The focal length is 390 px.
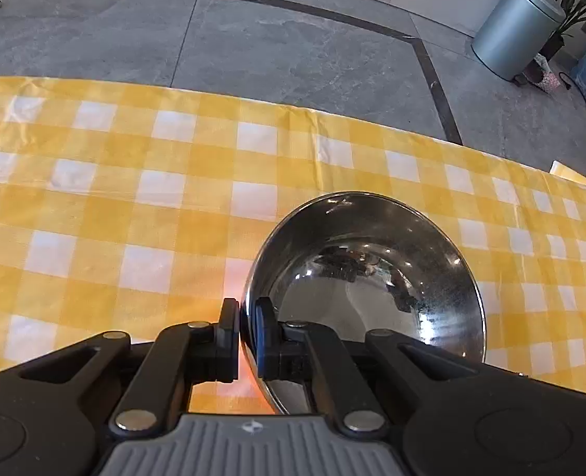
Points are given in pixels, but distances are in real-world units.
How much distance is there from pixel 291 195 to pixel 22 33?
1015 millimetres

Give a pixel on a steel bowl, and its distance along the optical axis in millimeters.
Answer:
(365,278), 208 millimeters

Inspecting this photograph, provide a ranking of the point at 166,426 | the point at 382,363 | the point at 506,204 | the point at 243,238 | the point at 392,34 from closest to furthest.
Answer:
the point at 166,426
the point at 382,363
the point at 243,238
the point at 506,204
the point at 392,34

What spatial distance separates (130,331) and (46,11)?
3.662ft

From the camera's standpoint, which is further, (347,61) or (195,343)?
(347,61)

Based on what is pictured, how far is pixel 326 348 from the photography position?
3.71 inches

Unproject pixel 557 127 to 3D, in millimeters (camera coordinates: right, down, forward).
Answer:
(1119, -434, 1298)

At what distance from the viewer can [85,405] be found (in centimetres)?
6.2

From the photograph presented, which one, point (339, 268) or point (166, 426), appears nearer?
point (166, 426)

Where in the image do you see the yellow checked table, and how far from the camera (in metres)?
(41, 205), 0.212 metres

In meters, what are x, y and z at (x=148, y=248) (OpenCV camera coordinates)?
(-0.088, 0.007, 0.224)

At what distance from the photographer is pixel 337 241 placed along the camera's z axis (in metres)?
0.20

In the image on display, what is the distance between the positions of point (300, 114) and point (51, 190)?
0.20 metres

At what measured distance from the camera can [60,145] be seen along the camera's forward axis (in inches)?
9.19

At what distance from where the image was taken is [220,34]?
926 millimetres

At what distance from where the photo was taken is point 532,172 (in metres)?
0.38

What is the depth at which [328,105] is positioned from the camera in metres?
0.91

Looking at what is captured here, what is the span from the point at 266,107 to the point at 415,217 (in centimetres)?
16.3

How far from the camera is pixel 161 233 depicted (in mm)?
231
